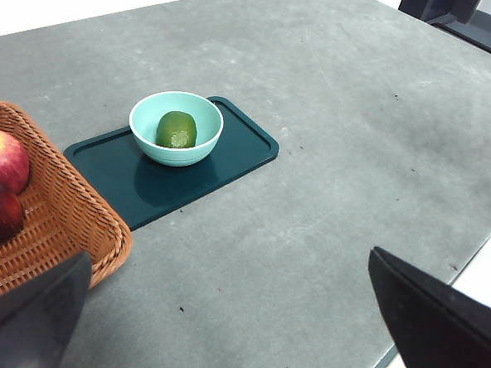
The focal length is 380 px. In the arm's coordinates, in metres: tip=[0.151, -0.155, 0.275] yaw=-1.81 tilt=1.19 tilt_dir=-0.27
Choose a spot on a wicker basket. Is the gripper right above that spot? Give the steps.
Wicker basket: at (70, 220)
Where the gripper would land: below the image
Error right in the image ≈ -0.156 m
Error up in the image ≈ 0.192 m
Image right, in the arm's axes = (cos(yaw), sin(yaw)) = (cos(-1.81), sin(-1.81)) = (-0.237, -0.972)
Image up, in the arm's axes = (-sin(yaw), cos(yaw)) = (0.972, -0.237)
Move = error right * image right + error up * image up = -0.156 * (-0.237, -0.972) + 0.192 * (0.972, -0.237) = (0.224, 0.106) m
Goal = tip + move = (0.151, -0.155) + (0.224, 0.106) = (0.375, -0.049) m
Length of the move = sqrt(0.224^2 + 0.106^2) = 0.248 m
Lined up (within 0.02 m)? 0.248 >= 0.02, so no
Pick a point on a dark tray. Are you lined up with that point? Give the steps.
Dark tray: at (143, 189)
Where the gripper would land: below the image
Error right in the image ≈ -0.091 m
Error up in the image ≈ 0.261 m
Image right, in the arm's axes = (cos(yaw), sin(yaw)) = (cos(-1.81), sin(-1.81)) = (-0.237, -0.972)
Image up, in the arm's axes = (-sin(yaw), cos(yaw)) = (0.972, -0.237)
Move = error right * image right + error up * image up = -0.091 * (-0.237, -0.972) + 0.261 * (0.972, -0.237) = (0.275, 0.027) m
Goal = tip + move = (0.151, -0.155) + (0.275, 0.027) = (0.426, -0.128) m
Length of the move = sqrt(0.275^2 + 0.027^2) = 0.276 m
Lined up (within 0.02 m)? 0.276 >= 0.02, so no
